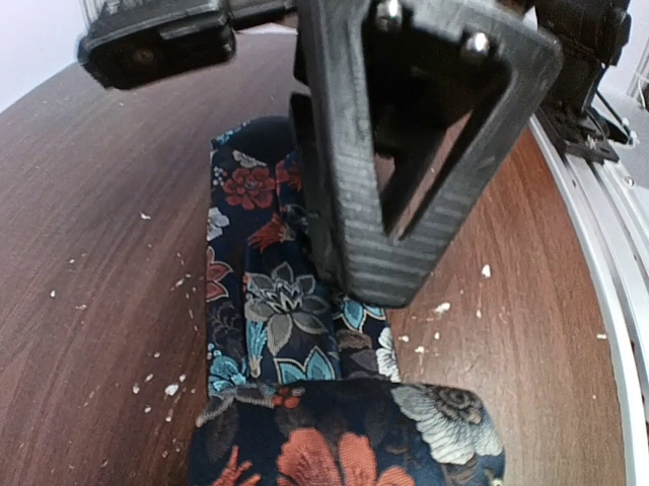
range to point 441,76 (millimeters) ... 73
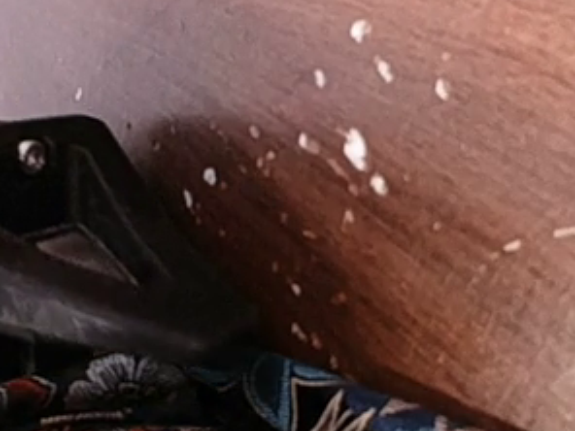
range to point 502,113 (millimeters) ... 66
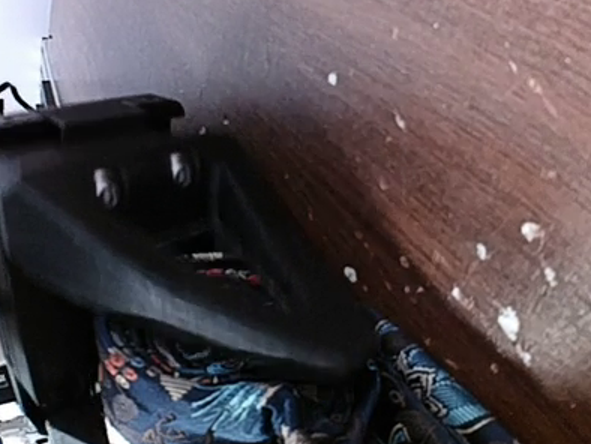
range to point 269,48 (millimeters) ... 125
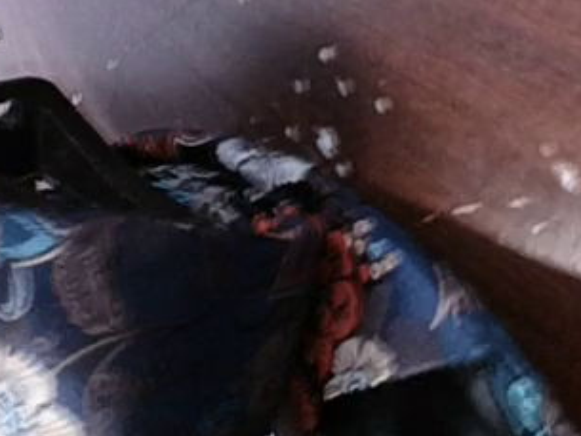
range to point 258,396 (millimeters) ... 98
